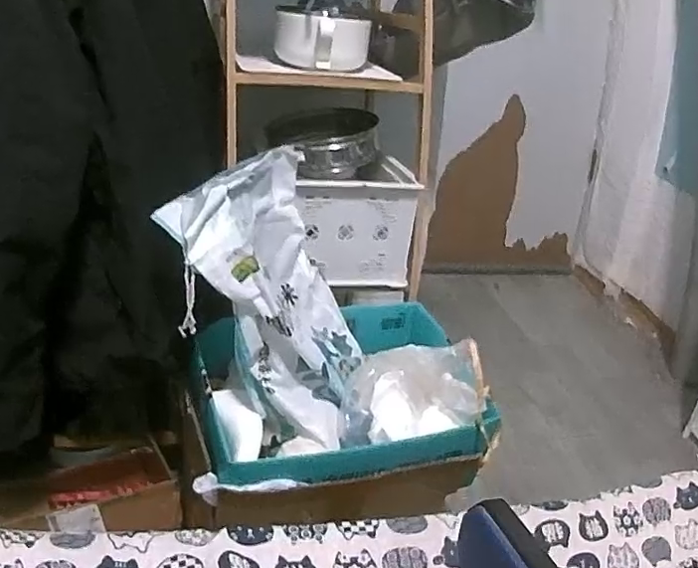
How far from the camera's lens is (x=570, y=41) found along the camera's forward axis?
68.42 inches

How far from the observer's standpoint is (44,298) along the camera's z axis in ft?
2.017

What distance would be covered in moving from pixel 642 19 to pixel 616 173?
0.517 m

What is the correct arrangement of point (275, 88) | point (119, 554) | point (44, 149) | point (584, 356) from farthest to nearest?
point (584, 356), point (275, 88), point (44, 149), point (119, 554)

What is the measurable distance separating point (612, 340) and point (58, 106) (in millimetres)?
1639

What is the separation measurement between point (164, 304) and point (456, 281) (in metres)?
1.369

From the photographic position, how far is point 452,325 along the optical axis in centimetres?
168.4

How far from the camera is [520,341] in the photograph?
1.662 m

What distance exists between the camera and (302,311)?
788mm

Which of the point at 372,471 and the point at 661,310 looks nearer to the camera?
the point at 372,471

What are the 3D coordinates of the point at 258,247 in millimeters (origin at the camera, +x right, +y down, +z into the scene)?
(-108, -44, 722)

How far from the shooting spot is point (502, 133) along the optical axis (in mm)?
1818

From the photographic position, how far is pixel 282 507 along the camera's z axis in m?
0.662

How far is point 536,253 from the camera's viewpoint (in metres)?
2.051

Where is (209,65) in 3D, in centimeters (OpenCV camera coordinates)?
(-19.0, -32.0, 83.2)

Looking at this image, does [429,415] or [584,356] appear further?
[584,356]

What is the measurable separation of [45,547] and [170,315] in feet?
1.080

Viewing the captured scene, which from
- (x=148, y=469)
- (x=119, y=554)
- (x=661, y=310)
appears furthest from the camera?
(x=661, y=310)

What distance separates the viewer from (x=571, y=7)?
5.538 ft

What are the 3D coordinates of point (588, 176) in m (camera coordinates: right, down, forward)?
(0.836, -0.368, 1.973)

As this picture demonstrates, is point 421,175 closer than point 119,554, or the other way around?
point 119,554

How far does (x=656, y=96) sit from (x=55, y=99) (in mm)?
1769

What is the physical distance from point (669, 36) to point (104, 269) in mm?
1758
